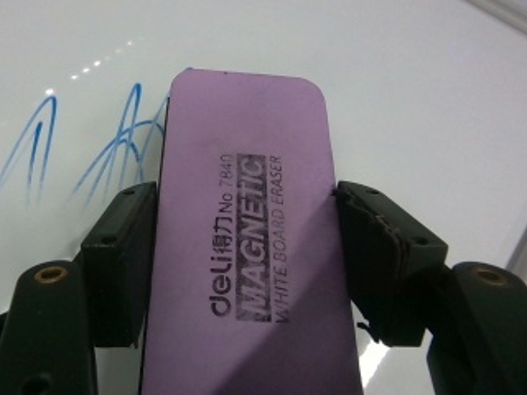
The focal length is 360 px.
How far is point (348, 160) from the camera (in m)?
0.14
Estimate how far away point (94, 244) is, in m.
0.07
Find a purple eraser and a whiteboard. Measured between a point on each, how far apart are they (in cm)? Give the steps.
Purple eraser: pixel (249, 321), depth ≈ 7.7 cm
Whiteboard: pixel (438, 83), depth ≈ 16.5 cm
Offset in the image plane ≈ 12.6 cm
Depth offset = 16.5 - 7.7 = 8.8 cm
Distance = sqrt(offset in the image plane^2 + depth offset^2) = sqrt(12.6^2 + 8.8^2) = 15.4 cm
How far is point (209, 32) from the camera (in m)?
0.17
